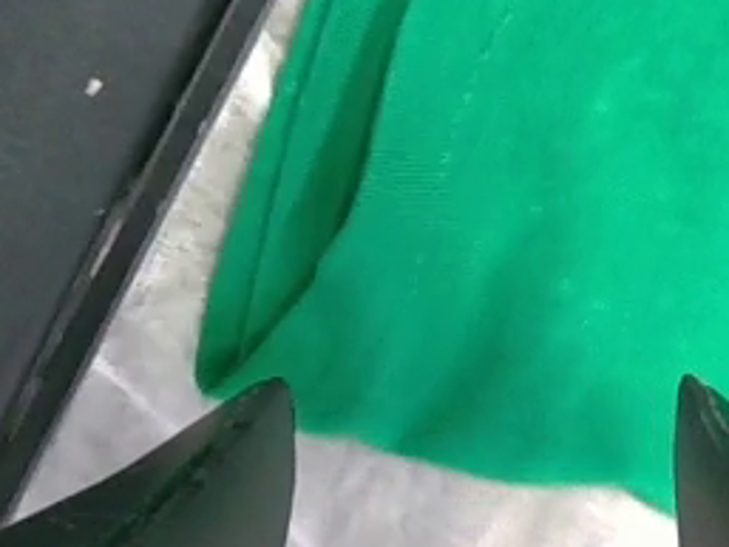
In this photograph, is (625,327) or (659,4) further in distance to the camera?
(625,327)

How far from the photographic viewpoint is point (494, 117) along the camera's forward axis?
0.164m

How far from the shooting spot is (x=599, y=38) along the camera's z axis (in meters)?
0.160

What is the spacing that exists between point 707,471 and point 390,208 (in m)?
0.068

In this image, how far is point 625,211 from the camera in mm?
172

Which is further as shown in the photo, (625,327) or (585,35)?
(625,327)

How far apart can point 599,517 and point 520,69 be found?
8.5 cm

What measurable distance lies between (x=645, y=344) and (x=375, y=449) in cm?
4.8

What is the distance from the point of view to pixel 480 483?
0.194m

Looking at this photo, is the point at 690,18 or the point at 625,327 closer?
the point at 690,18

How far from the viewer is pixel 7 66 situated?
15.8 cm

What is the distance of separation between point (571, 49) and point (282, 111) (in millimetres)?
43

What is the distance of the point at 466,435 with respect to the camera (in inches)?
7.42

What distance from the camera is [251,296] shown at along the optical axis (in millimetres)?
175

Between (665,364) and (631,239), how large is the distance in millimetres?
24

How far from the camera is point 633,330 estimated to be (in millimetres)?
181

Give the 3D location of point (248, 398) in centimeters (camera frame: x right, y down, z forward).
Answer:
(-1.4, 1.5, 13.9)

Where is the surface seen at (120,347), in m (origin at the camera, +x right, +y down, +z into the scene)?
(-0.037, 0.011, 0.179)

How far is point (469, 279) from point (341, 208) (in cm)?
2.3

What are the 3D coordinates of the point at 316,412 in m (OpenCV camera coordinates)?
(-0.007, 0.022, 0.183)

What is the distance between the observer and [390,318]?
0.177 metres
